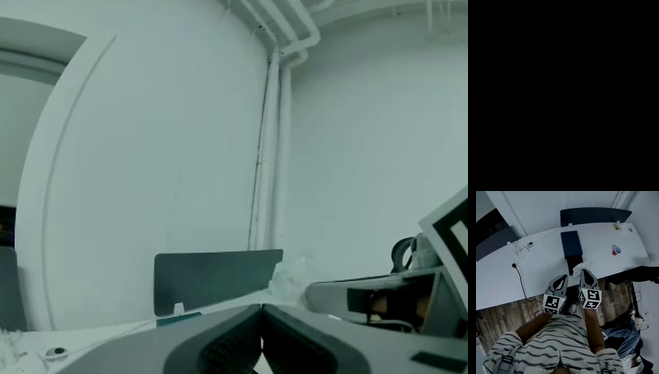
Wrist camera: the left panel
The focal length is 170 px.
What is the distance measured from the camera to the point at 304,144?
1.300 meters

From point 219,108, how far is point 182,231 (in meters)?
0.701

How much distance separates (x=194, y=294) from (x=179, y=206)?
15.07 inches

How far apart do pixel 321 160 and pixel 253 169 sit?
20.51 inches

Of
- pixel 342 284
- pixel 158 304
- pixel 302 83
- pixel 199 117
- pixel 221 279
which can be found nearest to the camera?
pixel 342 284

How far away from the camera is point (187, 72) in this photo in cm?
84.4

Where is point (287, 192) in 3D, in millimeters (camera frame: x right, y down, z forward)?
(409, 36, 1270)

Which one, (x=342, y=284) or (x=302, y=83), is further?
(x=302, y=83)

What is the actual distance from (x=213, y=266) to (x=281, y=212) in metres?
0.661

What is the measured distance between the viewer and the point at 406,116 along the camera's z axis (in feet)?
2.673

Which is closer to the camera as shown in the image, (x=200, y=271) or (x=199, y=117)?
(x=200, y=271)

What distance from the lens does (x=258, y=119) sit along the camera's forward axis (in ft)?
3.979

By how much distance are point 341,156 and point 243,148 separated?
69.3cm

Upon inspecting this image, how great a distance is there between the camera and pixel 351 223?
0.910m

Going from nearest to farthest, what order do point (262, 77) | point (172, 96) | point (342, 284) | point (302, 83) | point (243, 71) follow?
1. point (342, 284)
2. point (172, 96)
3. point (243, 71)
4. point (262, 77)
5. point (302, 83)

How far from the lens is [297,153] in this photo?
131.6 cm

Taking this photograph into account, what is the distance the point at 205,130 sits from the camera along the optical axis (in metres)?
0.894

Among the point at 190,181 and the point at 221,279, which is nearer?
the point at 221,279

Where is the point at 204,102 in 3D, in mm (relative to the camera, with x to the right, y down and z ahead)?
(-165, -453, 905)

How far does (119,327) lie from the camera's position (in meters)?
0.410

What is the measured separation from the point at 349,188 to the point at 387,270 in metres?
0.590

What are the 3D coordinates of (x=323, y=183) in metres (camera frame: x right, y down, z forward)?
(0.629, -0.042, 1.111)

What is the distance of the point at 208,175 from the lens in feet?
2.886
